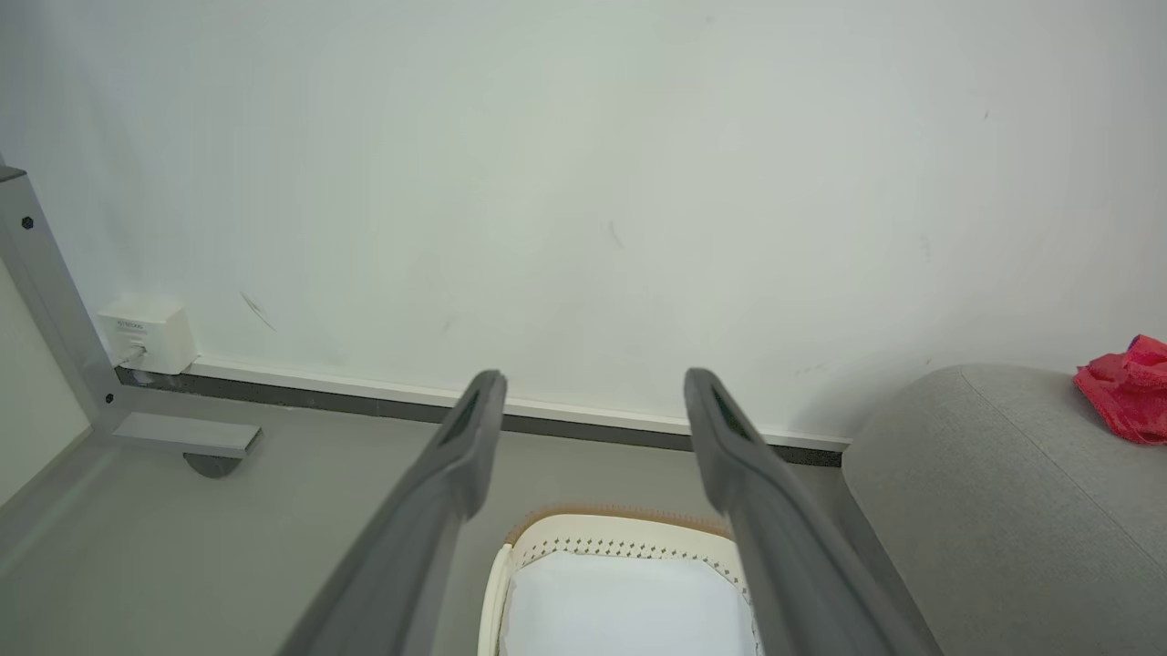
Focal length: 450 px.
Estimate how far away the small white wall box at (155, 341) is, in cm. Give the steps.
True size ≈ 12.0 cm
Edge pixels: (133, 295), (171, 374)
Size in pixels = √((171 − 133)² + (374 − 295)²) = 88 px
Distance from the camera = focal length × true size / size in pixels = 450 × 12.0 / 88 = 61.4 cm
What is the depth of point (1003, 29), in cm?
46.2
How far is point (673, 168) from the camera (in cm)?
53.8
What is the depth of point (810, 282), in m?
0.632
